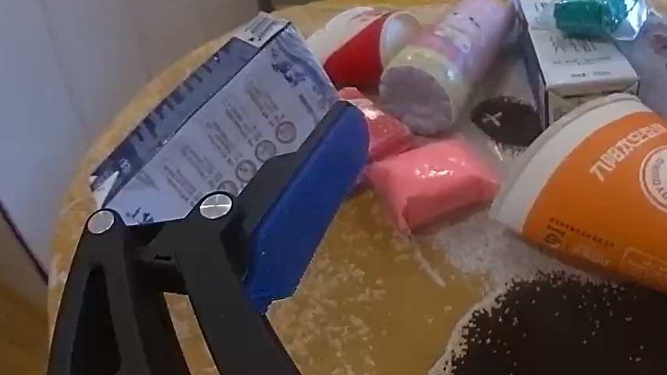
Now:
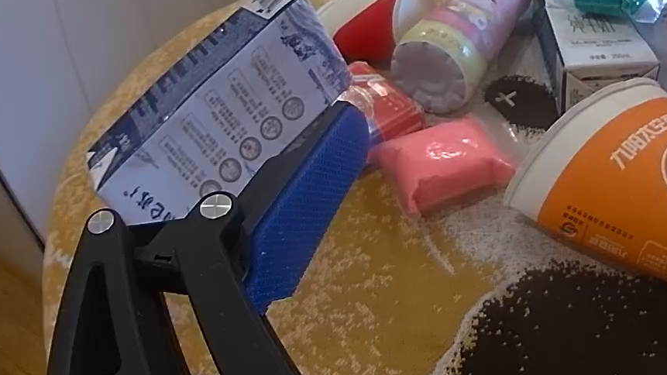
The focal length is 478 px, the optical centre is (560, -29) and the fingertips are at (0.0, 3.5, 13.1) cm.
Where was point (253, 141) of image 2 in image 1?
[249, 164]
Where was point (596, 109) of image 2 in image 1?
[577, 125]
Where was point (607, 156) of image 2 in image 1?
[587, 169]
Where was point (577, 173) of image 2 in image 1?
[559, 186]
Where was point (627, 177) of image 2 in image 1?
[607, 188]
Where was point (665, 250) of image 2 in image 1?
[646, 256]
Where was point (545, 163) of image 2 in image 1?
[528, 178]
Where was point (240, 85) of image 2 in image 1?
[235, 110]
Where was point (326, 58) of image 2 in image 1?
[316, 83]
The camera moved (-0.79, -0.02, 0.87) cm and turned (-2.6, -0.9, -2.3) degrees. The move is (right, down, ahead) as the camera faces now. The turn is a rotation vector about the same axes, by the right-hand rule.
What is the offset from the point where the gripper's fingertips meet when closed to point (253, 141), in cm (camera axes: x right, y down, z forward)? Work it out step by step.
Match in image 1: (249, 164)
Lens distortion: too large to triangulate
Depth ~ 16.6 cm
Right of the camera ~ -13.3 cm
Down from the camera ~ 7.4 cm
From the fingertips = (right, down, depth) - fingertips = (-13.3, 7.4, 16.6) - (0.0, 3.5, 13.1) = (-13.3, 3.9, 3.5) cm
Between the fingers? no
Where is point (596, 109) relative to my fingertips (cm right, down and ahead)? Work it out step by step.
Match in image 1: (577, 125)
Lens distortion: too large to triangulate
Depth ~ 21.1 cm
Right of the camera ~ 1.6 cm
Down from the camera ~ 6.3 cm
From the fingertips = (right, down, depth) - fingertips = (1.6, 6.3, 21.1) - (0.0, 3.5, 13.1) = (1.6, 2.8, 8.0) cm
Between the fingers? no
